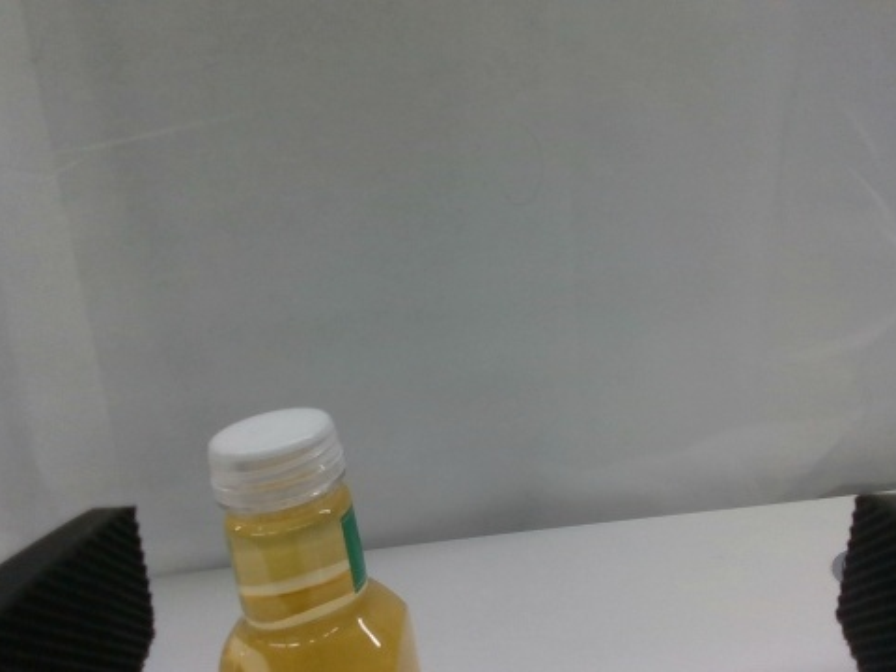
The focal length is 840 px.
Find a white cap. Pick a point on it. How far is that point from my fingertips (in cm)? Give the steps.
Where the fingertips would meet: at (508, 567), depth ≈ 11.9 cm
White cap: at (275, 456), depth ≈ 23.8 cm
Forward = object depth − fingertip depth = 23.8 − 11.9 = 11.9 cm
Right of the fingertips ≈ -5.8 cm
Down from the fingertips ≈ 0.1 cm
Distance = √(forward² + right² + down²) = √(11.9² + (-5.8)² + 0.1²) = 13.2 cm
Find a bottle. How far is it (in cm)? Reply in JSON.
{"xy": [325, 622], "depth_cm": 24.8}
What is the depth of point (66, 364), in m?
0.57
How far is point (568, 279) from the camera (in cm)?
55.8
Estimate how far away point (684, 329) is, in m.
0.57
